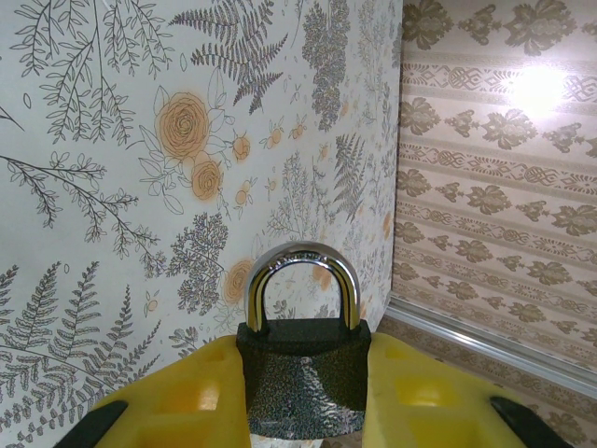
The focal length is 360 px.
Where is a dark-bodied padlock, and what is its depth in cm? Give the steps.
Location: (303, 364)
Opposite edges: (236, 340), (370, 340)
Apparent size = 370 - 236 = 134 px
Actual size ≈ 3.3 cm
Depth = focal length * actual size / apparent size = 360 * 3.3 / 134 = 8.9 cm
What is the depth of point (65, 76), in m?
0.156
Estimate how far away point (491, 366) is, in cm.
86.2
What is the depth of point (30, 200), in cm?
15.7
